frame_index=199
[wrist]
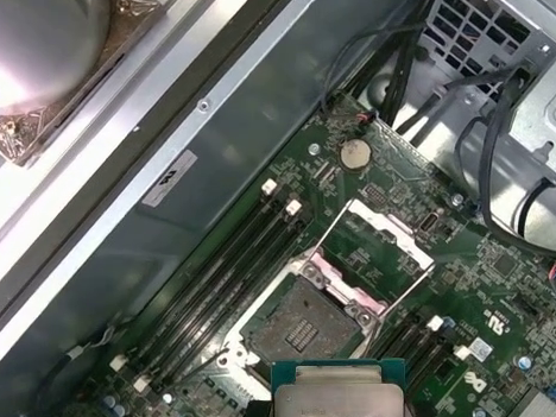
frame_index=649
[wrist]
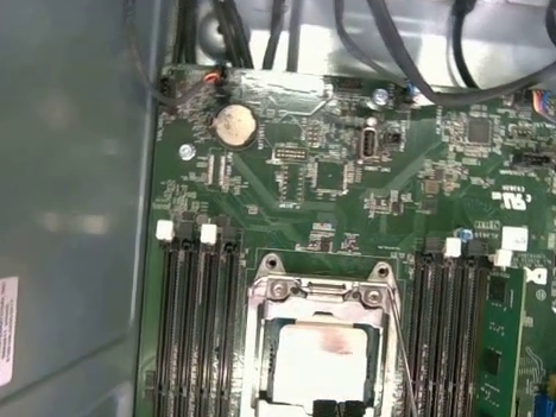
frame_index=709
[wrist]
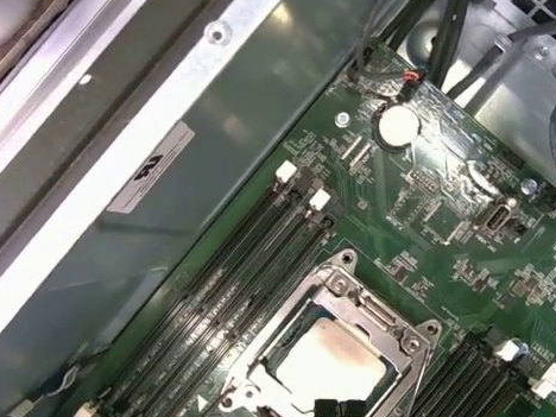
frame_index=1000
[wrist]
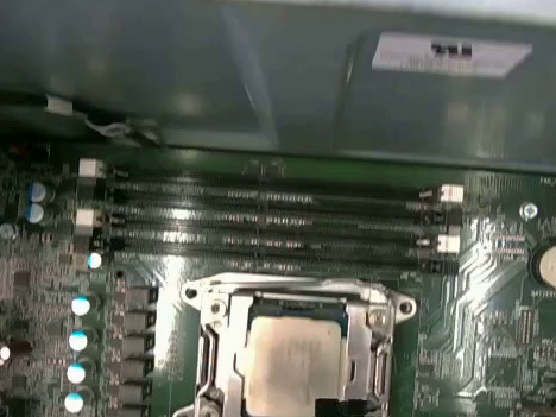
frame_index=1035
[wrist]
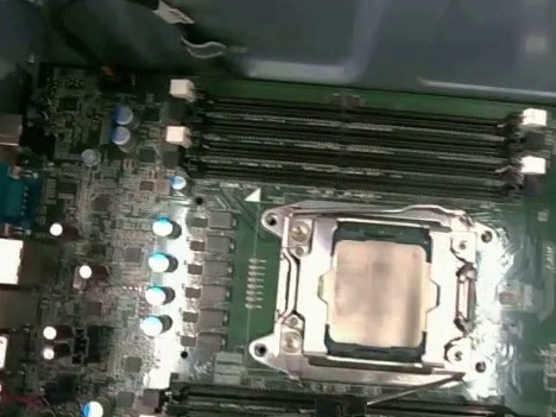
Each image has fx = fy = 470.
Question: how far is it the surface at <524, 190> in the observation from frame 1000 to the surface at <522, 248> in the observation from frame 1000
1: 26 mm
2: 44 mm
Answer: 1

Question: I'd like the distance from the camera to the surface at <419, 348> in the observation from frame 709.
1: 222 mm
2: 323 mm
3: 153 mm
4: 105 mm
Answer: 1

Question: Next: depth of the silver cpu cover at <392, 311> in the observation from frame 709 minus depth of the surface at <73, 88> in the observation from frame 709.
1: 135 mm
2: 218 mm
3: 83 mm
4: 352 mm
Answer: 1

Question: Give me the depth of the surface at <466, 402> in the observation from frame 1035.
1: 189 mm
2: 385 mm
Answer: 1

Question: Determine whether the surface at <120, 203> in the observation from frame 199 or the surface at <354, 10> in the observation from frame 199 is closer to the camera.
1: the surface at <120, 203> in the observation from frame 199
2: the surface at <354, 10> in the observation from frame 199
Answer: 1

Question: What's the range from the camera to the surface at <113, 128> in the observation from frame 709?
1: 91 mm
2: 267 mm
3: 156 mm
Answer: 1

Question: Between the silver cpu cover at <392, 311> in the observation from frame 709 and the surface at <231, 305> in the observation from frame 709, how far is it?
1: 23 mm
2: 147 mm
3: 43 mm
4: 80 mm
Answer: 4

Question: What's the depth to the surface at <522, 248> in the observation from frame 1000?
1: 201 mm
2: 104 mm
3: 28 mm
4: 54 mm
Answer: 1

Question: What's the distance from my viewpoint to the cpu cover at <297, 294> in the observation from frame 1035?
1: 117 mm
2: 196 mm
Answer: 2

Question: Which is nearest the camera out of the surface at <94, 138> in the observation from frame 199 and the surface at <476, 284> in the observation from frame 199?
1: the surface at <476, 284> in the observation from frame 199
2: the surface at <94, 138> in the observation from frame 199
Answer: 1

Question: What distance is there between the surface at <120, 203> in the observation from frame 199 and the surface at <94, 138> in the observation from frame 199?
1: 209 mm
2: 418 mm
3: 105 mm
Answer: 1

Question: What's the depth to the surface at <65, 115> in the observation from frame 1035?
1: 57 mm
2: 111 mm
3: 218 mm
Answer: 3

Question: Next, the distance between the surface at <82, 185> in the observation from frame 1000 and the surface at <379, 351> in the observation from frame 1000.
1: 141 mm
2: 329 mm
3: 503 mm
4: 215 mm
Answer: 1

